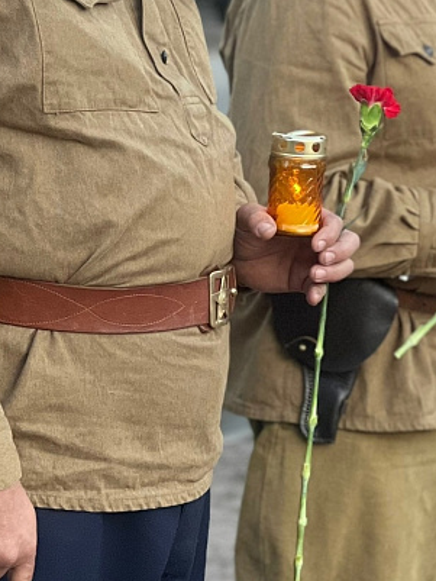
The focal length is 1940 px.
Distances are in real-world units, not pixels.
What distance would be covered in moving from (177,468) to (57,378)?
0.24m

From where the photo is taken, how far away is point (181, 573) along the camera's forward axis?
2.81 meters

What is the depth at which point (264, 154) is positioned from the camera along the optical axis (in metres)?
3.27

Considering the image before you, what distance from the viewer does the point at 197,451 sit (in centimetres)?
274

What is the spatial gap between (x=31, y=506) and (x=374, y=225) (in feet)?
3.01

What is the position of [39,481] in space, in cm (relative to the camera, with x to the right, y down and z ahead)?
(-24, 25, 259)

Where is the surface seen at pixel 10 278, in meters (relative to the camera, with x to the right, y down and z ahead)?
(-0.27, -0.02, 2.58)

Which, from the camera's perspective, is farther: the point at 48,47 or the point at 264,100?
the point at 264,100

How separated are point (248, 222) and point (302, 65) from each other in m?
0.49

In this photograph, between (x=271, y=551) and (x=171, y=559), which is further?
(x=271, y=551)

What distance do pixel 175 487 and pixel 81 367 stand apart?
234 mm

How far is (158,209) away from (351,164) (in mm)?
724

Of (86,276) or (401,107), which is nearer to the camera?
(86,276)

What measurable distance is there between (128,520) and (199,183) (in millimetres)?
472

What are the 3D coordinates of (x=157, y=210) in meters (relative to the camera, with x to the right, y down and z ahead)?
(-0.08, -0.11, 2.61)

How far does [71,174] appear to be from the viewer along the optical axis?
8.39 ft

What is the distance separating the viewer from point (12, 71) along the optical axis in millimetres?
2515

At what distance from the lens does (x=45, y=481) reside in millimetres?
2593

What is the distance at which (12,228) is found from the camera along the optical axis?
2545 millimetres

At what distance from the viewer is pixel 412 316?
337cm

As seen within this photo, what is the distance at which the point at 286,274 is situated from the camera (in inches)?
118
